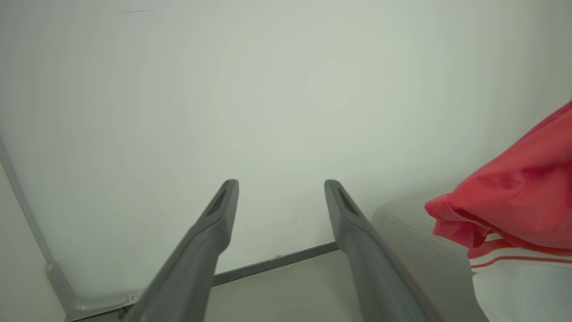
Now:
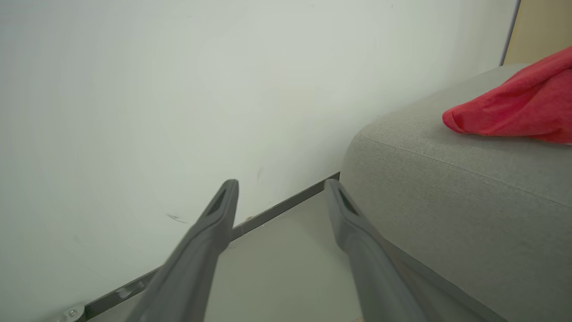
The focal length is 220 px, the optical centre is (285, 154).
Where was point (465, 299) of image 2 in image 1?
out of view
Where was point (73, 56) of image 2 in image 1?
[194, 120]
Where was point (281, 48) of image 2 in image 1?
[330, 127]
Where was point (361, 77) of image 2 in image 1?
[397, 154]
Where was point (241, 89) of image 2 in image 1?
[294, 153]
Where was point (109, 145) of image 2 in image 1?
[197, 178]
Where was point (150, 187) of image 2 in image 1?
hidden
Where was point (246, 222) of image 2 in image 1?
[275, 259]
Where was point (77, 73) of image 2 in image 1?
[193, 130]
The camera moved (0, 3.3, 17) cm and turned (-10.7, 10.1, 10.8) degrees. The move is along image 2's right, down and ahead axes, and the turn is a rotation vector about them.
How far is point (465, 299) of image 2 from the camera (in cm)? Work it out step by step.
In image 1: out of view, so can't triangulate
Depth by eye ≈ 41.3 cm
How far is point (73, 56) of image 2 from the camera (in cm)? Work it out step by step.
In image 1: (194, 120)
Lens distortion: too large to triangulate
Depth by eye ≈ 39.1 cm
